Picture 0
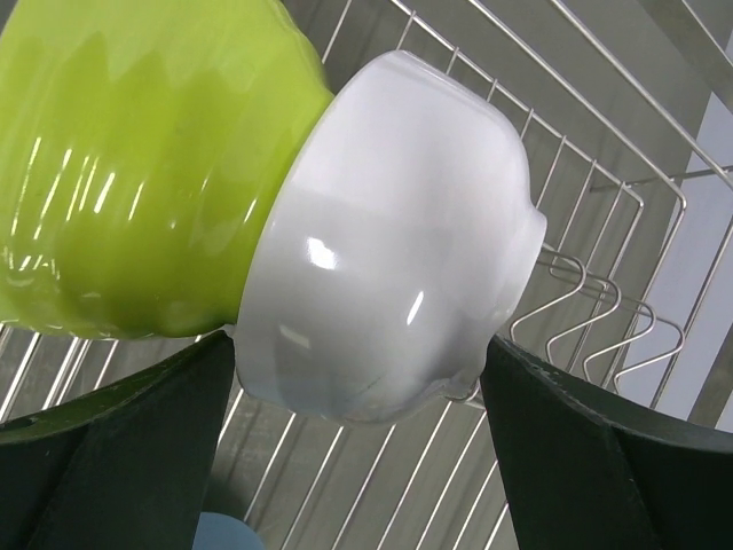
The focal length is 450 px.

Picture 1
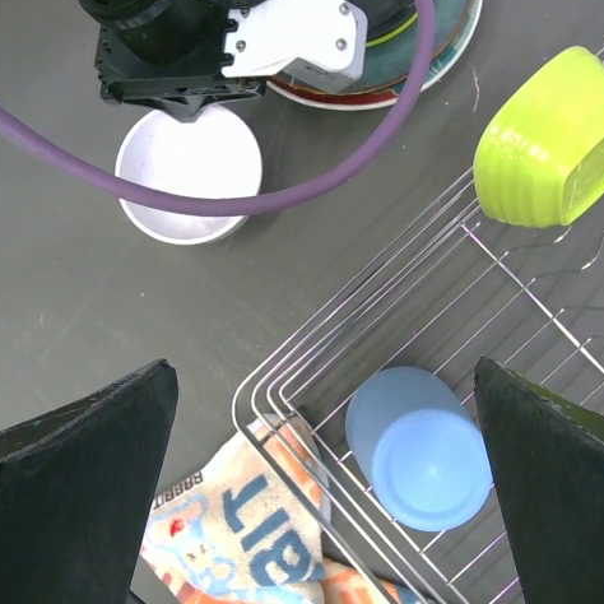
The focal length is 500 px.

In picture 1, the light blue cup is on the right.
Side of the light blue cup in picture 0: left.
